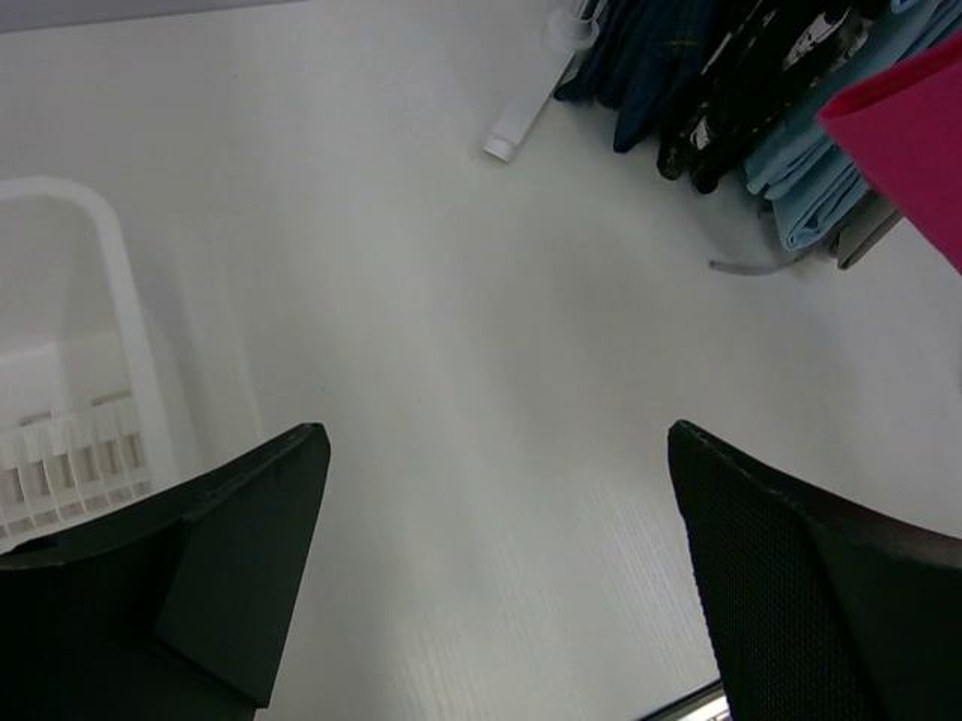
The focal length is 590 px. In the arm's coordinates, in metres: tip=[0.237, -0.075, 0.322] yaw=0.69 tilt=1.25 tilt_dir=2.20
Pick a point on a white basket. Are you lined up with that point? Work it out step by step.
White basket: pixel (92, 397)
Spot straight below the gripper: (428, 538)
Error right in the picture ≈ -0.242 m
Error up in the picture ≈ 0.090 m
Picture right, in the arm's axes = (cos(yaw), sin(yaw)) = (cos(0.69), sin(0.69)) = (0.771, 0.637)
Picture up, in the arm's axes = (-sin(yaw), cos(yaw)) = (-0.637, 0.771)
Move = error right × picture right + error up × picture up = -0.242 × (0.771, 0.637) + 0.090 × (-0.637, 0.771) = (-0.244, -0.085) m
Goal = tip + move = (0.237, -0.075) + (-0.244, -0.085) = (-0.007, -0.160) m
Distance to move = √((-0.244)² + (-0.085)²) = 0.258 m
Lined up (within 0.02 m)? 0.258 ≥ 0.02, so no
